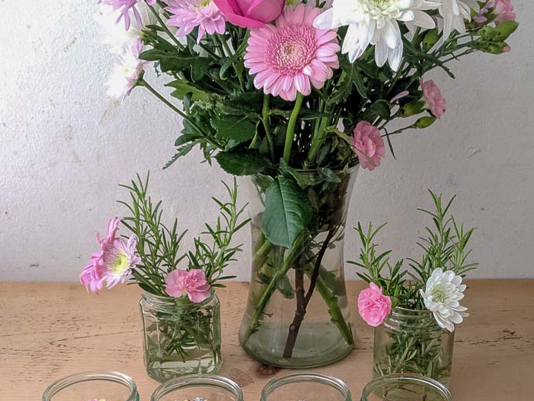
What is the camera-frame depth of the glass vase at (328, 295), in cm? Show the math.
Edge pixels: (332, 183), (330, 365)
Physical span across the view ~ 25.4 cm
Span in the image = sqrt((332 - 330)**2 + (365 - 183)**2) = 182 px
Focal length ~ 810 px
Distance from the camera = focal length * physical span / span in the image = 810 * 25.4 / 182 = 113.0 cm
